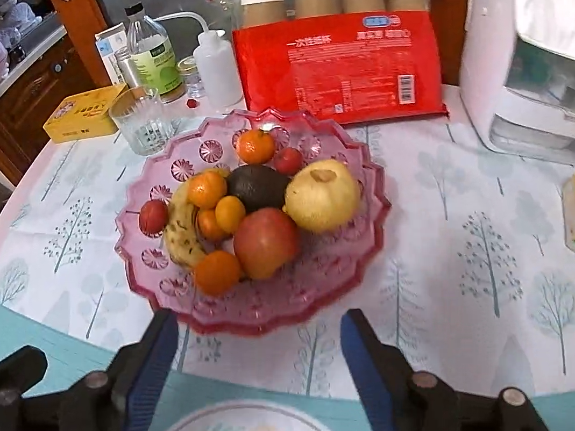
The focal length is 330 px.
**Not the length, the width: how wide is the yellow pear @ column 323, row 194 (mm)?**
Approximately 67mm.

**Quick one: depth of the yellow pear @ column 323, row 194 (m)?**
Approximately 0.276m.

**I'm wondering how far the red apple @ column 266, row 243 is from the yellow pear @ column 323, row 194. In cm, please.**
Approximately 6.7cm.

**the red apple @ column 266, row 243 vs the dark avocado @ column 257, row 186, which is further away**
The dark avocado.

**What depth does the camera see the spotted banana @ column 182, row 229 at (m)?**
Approximately 0.332m.

